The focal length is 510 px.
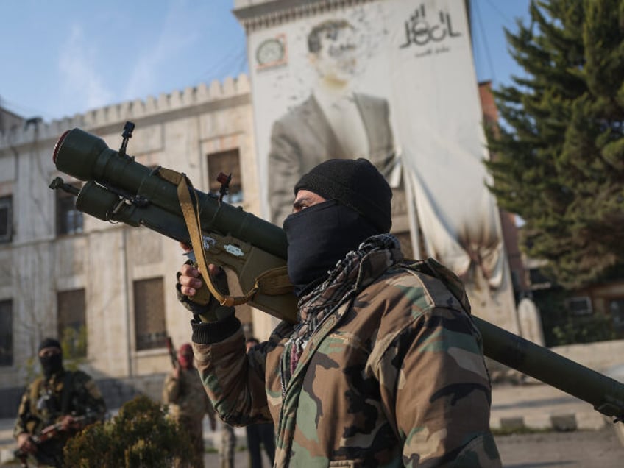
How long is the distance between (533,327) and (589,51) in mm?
7025

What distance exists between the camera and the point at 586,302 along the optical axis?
1703 centimetres

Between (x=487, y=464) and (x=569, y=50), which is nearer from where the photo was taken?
(x=487, y=464)

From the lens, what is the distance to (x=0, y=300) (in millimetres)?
18266

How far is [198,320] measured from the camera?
73.7 inches

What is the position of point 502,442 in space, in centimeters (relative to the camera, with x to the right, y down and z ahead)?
(275, 301, 733)

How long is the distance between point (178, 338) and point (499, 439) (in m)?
11.0

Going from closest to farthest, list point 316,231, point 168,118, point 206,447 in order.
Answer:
1. point 316,231
2. point 206,447
3. point 168,118

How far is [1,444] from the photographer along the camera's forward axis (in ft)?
36.3

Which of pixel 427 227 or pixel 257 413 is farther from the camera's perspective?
pixel 427 227

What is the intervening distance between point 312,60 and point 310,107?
5.16 feet

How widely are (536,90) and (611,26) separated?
1.90m

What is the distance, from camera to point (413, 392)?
114 centimetres

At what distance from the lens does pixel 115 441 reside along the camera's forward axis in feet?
10.8

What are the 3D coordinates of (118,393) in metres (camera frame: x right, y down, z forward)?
(-6.11, 5.04, 16.06)

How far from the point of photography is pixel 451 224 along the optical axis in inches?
564

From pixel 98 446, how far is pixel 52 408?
1592 mm

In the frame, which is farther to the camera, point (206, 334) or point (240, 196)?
point (240, 196)

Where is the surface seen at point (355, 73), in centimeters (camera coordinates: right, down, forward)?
(135, -494, 1566)

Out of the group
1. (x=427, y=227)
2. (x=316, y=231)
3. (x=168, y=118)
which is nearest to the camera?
(x=316, y=231)

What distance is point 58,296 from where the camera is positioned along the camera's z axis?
17766 mm

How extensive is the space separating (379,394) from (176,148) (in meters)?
17.2

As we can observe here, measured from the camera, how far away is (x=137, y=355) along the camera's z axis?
1636 centimetres
